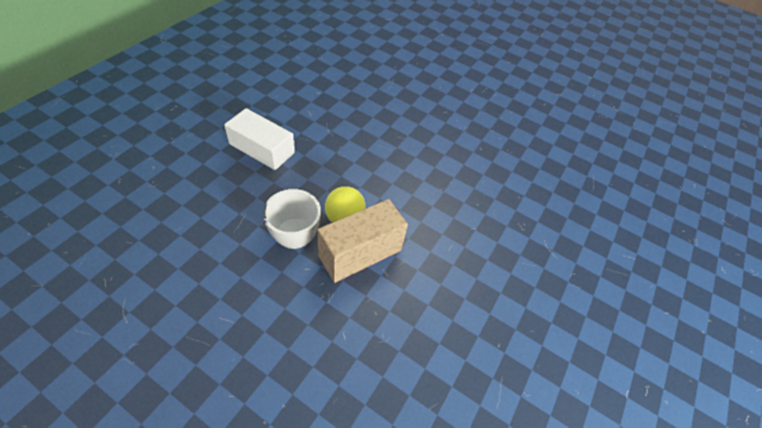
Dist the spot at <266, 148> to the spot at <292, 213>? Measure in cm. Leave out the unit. 8
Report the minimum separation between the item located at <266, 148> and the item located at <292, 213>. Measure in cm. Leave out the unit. 6
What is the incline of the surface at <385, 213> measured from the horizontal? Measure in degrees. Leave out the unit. 0
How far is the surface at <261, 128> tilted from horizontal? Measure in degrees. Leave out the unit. 0
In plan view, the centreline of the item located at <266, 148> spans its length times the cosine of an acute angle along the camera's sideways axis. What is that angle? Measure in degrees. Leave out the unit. 32
